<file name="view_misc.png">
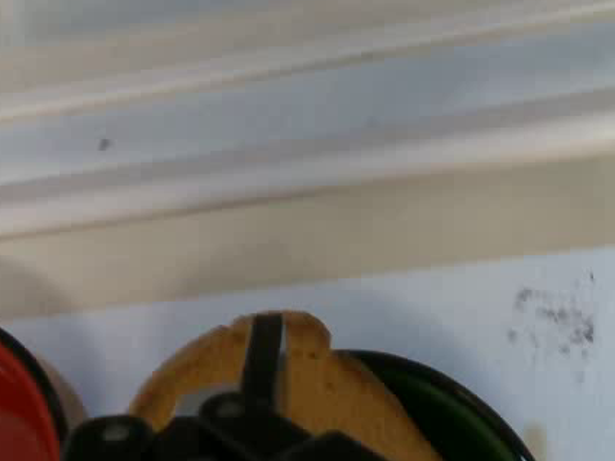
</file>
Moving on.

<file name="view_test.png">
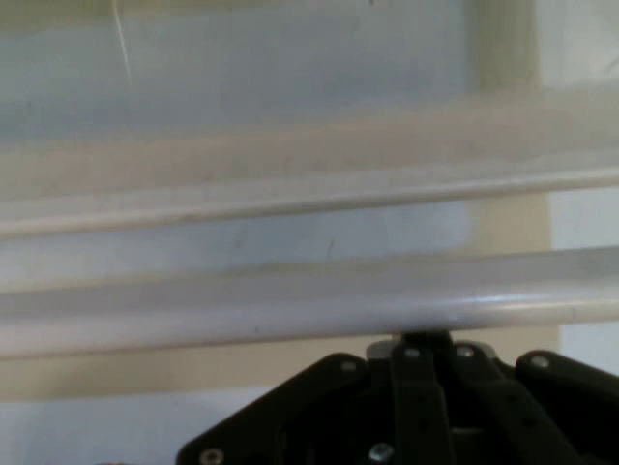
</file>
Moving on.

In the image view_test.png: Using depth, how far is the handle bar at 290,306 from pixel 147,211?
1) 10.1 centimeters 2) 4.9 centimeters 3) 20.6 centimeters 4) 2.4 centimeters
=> 2) 4.9 centimeters
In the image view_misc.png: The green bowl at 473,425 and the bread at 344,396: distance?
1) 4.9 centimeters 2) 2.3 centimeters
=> 1) 4.9 centimeters
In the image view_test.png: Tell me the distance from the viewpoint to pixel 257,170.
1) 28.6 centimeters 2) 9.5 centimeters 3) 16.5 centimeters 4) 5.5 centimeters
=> 3) 16.5 centimeters
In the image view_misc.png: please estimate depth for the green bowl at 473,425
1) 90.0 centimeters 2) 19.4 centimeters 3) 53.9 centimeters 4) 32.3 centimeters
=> 4) 32.3 centimeters
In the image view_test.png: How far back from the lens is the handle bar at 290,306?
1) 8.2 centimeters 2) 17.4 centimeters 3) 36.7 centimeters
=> 2) 17.4 centimeters
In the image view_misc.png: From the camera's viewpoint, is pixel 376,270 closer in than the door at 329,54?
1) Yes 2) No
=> 2) No
